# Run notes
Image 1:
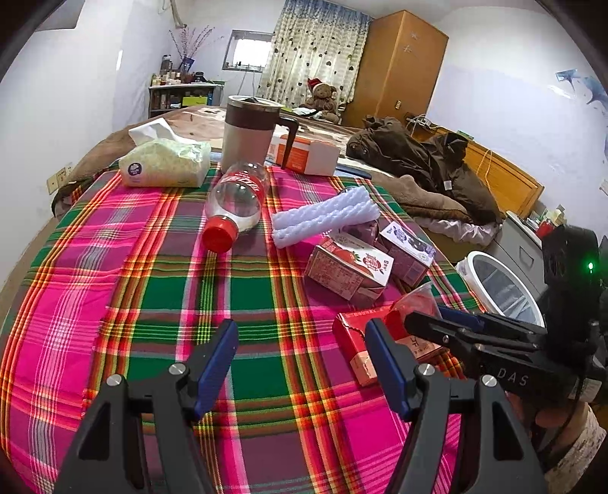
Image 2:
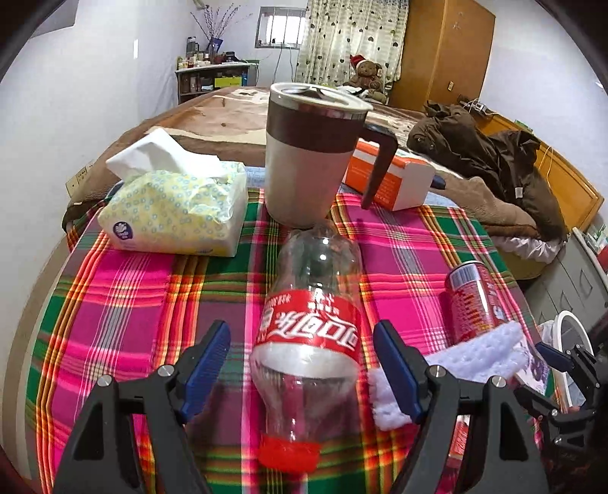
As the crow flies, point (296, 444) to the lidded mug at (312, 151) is 19.0 cm.
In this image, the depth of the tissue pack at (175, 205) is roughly 16.0 cm.
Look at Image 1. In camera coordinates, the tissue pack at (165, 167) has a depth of 26.7 cm.
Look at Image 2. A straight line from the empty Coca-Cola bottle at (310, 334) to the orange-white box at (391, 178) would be 22.0 cm long.
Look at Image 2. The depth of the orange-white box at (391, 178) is 24.7 cm.
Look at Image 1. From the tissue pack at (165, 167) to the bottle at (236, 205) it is 15.6 cm.
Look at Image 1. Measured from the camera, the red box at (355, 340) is 16.1 cm away.
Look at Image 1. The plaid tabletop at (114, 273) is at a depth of 16.3 cm.
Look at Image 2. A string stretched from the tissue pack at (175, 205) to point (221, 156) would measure 32.5 cm.
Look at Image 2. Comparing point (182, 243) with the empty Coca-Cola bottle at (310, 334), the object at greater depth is point (182, 243).
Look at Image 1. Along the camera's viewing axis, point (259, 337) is 16.5 cm out.
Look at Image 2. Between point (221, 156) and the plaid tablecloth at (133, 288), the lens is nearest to the plaid tablecloth at (133, 288).
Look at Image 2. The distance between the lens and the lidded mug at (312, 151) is 17.0 cm.
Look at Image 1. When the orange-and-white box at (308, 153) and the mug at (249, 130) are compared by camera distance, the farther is the orange-and-white box.
